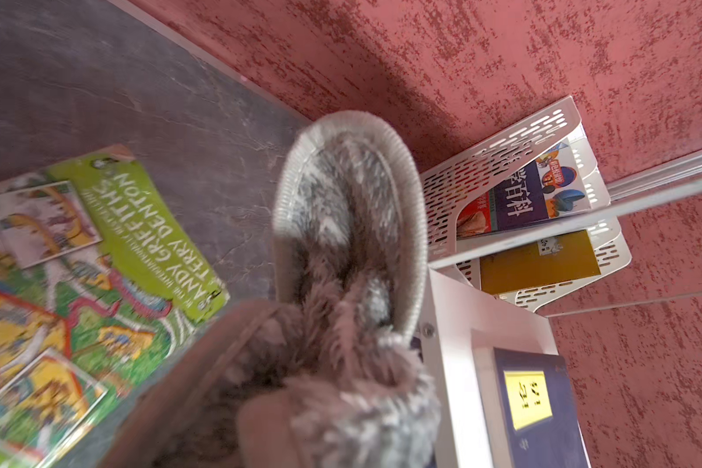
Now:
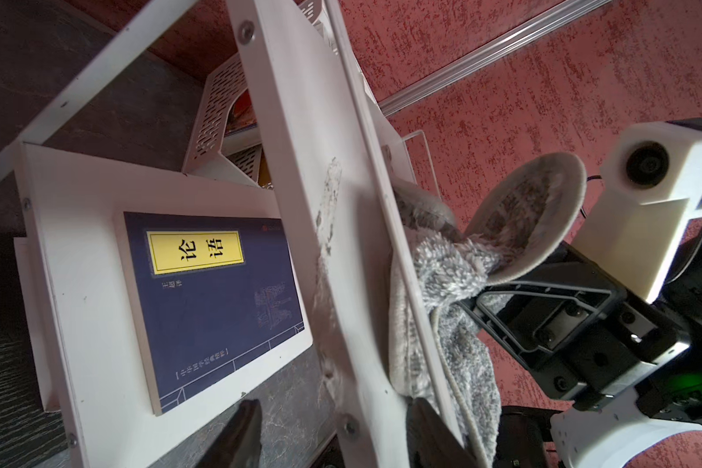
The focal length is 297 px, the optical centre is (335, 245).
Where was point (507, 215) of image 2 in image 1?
moved
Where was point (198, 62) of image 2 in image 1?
hidden
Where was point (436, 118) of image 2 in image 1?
[682, 212]
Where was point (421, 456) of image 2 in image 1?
on the gripper
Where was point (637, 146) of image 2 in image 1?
moved
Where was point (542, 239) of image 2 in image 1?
moved
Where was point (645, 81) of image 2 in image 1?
out of view
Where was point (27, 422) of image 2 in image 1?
out of view
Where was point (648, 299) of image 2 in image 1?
out of view
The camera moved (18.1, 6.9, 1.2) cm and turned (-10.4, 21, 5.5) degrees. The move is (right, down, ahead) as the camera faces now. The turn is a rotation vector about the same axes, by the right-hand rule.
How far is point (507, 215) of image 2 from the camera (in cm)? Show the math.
In image 1: it moved, so can't triangulate
Estimated depth ≈ 15.3 cm
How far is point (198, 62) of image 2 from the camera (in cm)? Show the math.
In image 1: hidden, so can't triangulate
Estimated depth ≈ 56.9 cm
